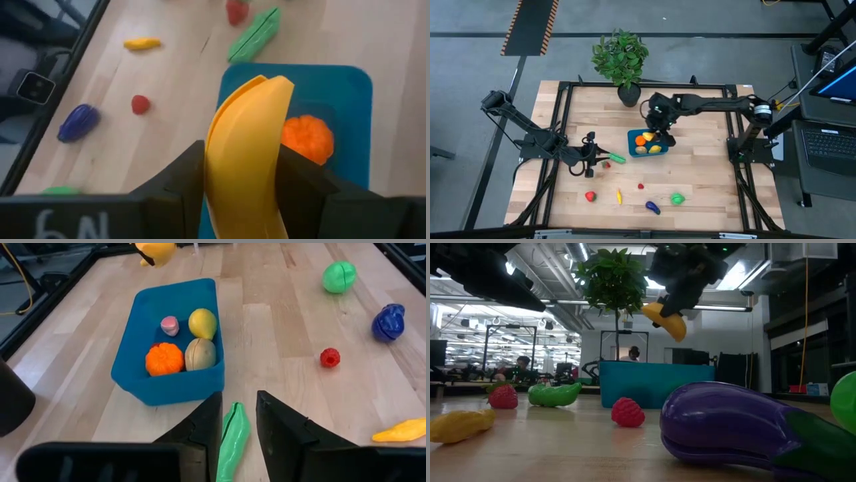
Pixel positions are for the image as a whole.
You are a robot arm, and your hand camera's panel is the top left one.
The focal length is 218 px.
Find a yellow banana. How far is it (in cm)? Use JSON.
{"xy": [246, 146], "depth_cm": 7.9}
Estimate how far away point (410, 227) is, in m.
0.037
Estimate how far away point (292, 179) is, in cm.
7.4
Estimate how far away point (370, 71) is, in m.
0.243
